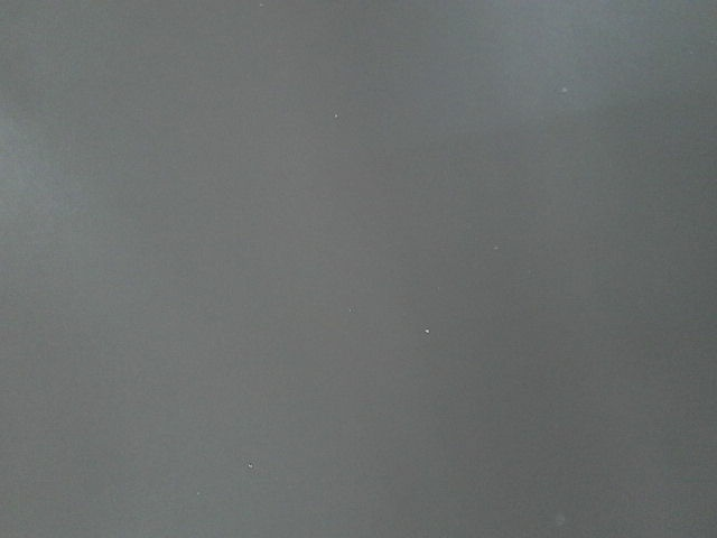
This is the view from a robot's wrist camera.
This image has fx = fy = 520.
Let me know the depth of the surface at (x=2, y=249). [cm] 34.1 centimetres
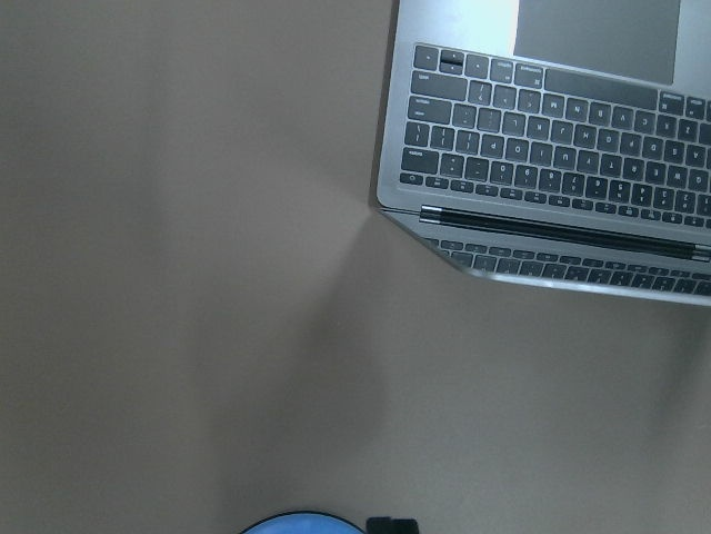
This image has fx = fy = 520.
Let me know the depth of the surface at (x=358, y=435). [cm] 37.4 centimetres
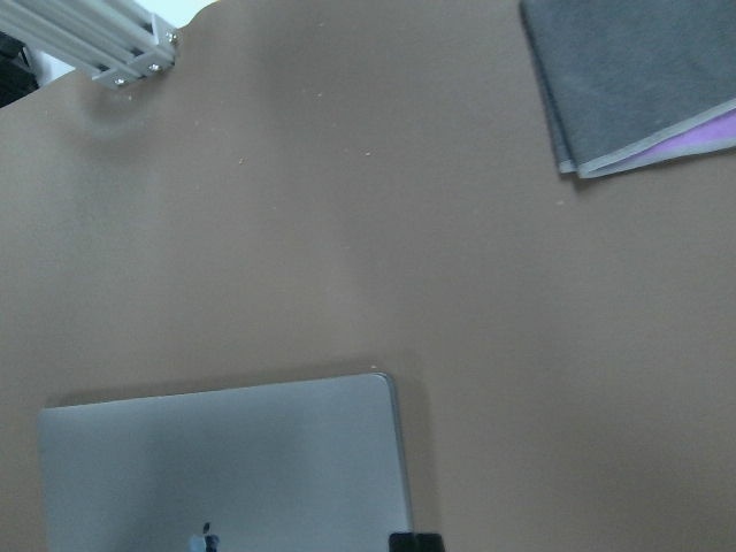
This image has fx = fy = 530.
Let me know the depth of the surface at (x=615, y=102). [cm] 30.2 centimetres
